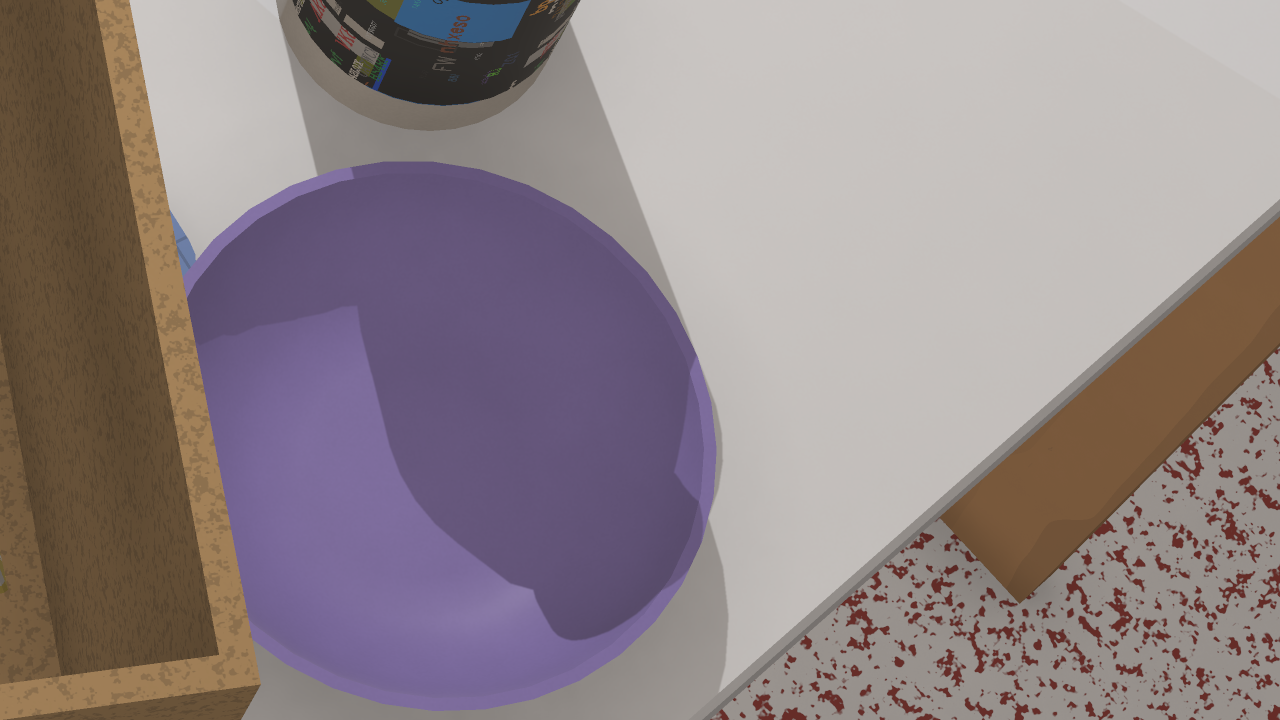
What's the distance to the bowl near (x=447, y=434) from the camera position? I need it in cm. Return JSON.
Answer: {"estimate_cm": 111.5}
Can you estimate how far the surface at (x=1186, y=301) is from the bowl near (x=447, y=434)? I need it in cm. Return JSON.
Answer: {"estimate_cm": 73.4}
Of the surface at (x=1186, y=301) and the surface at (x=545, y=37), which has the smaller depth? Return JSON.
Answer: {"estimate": "surface at (x=545, y=37)"}
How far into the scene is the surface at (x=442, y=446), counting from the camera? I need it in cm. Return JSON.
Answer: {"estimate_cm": 111.4}
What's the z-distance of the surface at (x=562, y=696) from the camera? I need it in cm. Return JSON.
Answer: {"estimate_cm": 110.3}
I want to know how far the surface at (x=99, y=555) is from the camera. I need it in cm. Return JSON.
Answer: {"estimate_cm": 101.3}
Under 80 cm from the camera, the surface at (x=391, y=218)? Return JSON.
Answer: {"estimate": false}
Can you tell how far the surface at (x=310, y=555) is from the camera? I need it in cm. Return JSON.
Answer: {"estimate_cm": 109.7}
